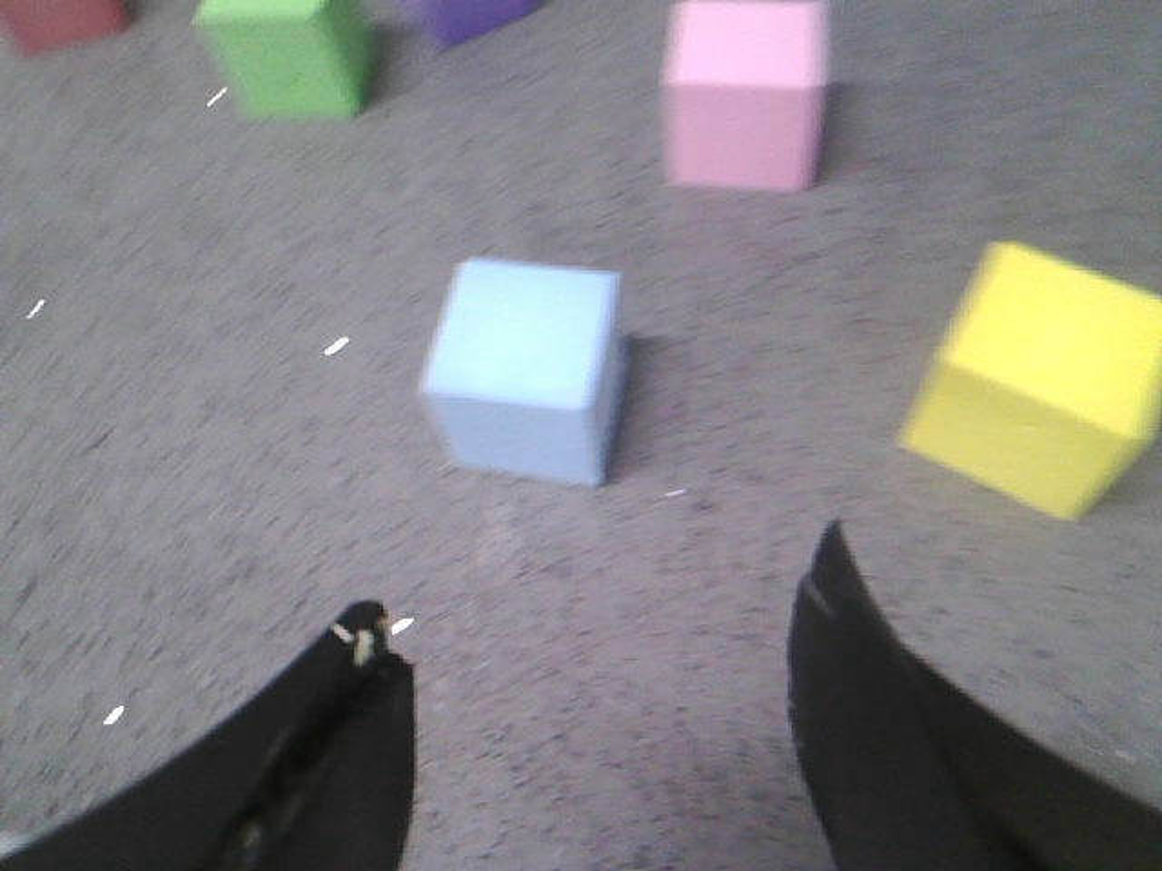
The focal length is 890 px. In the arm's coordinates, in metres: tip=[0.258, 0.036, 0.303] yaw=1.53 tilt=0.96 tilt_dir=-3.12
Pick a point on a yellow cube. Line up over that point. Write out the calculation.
Yellow cube: pixel (1044, 380)
Spot straight below the gripper: (657, 869)
Offset right in the picture ≈ 0.134 m
Offset up in the picture ≈ 0.131 m
Picture right, in the arm's axes = (cos(yaw), sin(yaw)) = (cos(1.53), sin(1.53)) = (0.041, 0.999)
Picture up, in the arm's axes = (-sin(yaw), cos(yaw)) = (-0.999, 0.041)
Move = offset right * picture right + offset up * picture up = 0.134 * (0.041, 0.999) + 0.131 * (-0.999, 0.041) = (-0.125, 0.139) m
Goal = tip + move = (0.258, 0.036) + (-0.125, 0.139) = (0.133, 0.175) m
Distance to move = sqrt((-0.125)^2 + 0.139^2) = 0.187 m
Lined up already (within 0.02 m)? 0.187 >= 0.02, so no
